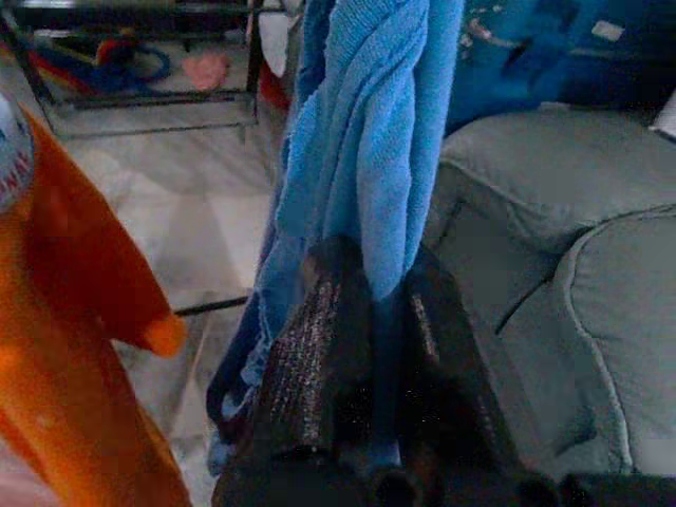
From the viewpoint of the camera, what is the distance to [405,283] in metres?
0.073

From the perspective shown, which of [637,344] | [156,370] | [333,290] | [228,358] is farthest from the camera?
[156,370]

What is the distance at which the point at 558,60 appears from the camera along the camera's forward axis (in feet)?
1.848

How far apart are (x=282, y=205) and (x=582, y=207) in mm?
431

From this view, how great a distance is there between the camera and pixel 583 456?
438 millimetres

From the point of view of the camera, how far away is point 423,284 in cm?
7.0

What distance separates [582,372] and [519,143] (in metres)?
0.269

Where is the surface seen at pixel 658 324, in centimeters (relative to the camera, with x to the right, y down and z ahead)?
(27.8, 6.6, 37.0)

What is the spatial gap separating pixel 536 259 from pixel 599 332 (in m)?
0.119

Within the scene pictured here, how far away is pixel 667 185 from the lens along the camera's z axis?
46.8 cm

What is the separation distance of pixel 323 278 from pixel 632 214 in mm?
478

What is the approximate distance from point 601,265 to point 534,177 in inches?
4.74

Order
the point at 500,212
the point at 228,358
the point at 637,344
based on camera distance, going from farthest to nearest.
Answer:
1. the point at 500,212
2. the point at 637,344
3. the point at 228,358

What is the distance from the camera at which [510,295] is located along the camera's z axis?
1.797 ft

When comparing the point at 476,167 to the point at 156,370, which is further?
the point at 156,370

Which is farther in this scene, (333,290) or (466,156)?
(466,156)

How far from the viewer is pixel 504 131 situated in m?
0.536

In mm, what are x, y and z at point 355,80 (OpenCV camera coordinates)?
(3, -30, 76)

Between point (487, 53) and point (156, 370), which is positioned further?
point (156, 370)

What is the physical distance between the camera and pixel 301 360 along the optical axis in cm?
6.0

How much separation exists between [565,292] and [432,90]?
41.4cm

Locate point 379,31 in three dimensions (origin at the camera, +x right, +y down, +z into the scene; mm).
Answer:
(7, -37, 72)

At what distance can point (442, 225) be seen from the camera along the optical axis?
612mm
